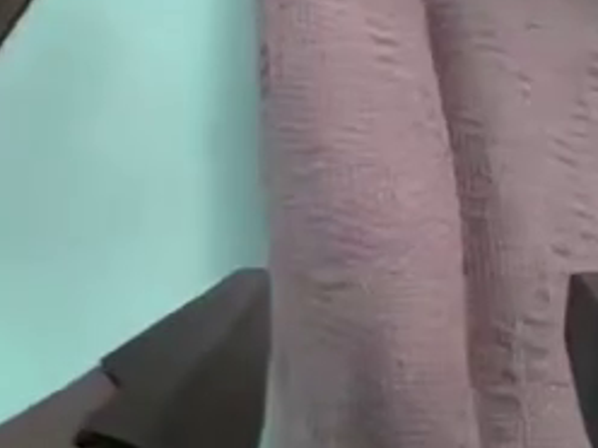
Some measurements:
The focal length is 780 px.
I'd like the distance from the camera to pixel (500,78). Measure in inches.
8.7
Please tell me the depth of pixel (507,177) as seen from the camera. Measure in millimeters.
205
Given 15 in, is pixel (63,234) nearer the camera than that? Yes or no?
yes
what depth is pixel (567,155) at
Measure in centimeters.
21.2
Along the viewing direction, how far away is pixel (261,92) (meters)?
0.191
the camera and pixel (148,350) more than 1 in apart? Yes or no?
yes
